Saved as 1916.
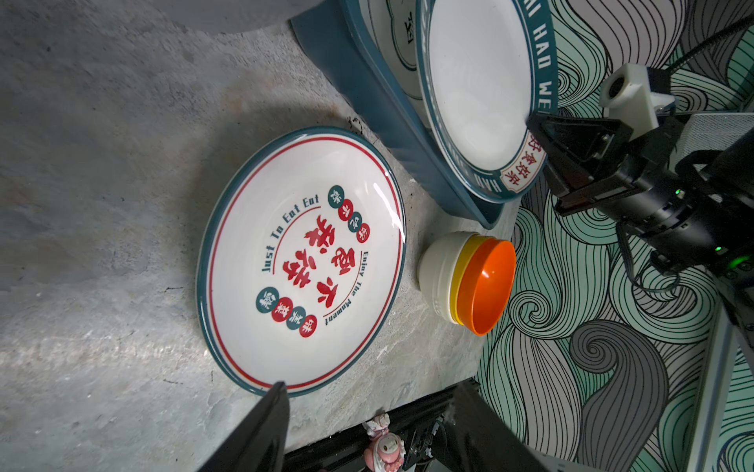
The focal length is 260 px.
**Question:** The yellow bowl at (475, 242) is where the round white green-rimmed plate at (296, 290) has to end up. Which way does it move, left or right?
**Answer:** right

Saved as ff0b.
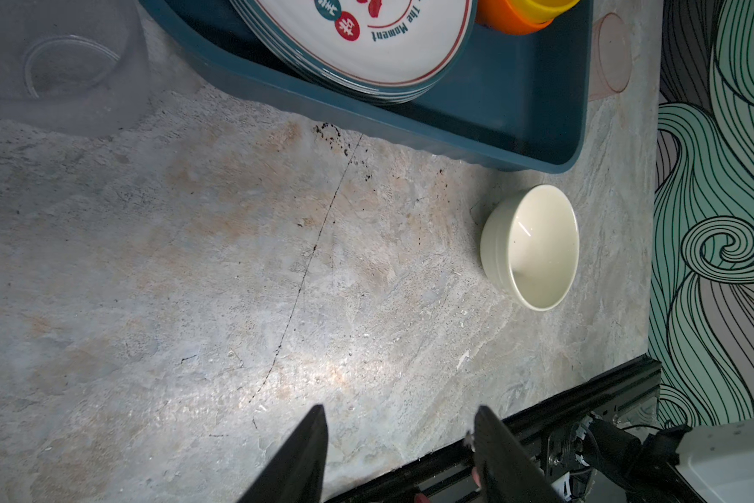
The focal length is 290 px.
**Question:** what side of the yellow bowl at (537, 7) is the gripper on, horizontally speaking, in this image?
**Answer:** left

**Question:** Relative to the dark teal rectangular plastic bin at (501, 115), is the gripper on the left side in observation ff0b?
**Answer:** yes

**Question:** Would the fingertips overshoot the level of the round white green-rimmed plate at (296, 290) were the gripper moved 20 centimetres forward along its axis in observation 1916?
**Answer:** yes

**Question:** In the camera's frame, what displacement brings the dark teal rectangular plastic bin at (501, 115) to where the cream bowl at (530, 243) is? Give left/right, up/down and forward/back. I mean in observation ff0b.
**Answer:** right by 3.8 centimetres, then down by 13.4 centimetres, then forward by 1.3 centimetres

